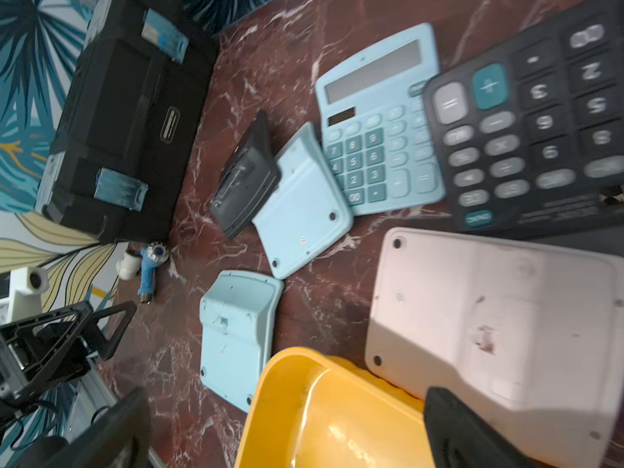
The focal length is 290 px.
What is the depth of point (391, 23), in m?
0.325
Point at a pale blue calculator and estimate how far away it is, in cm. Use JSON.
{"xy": [380, 154], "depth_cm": 27.6}
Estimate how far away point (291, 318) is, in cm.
32.9
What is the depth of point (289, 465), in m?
0.282
